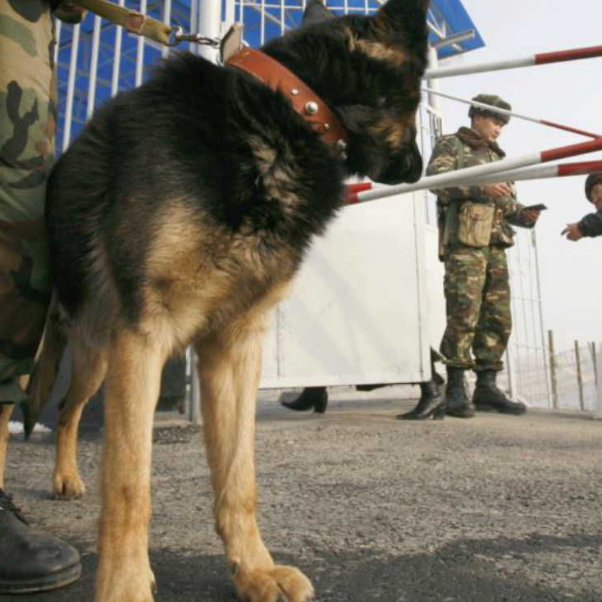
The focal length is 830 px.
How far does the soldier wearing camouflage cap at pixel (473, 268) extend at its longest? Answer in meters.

1.76

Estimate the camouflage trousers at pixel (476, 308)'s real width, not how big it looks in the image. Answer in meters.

0.34

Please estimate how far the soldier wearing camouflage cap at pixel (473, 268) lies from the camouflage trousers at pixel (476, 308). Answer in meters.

0.21

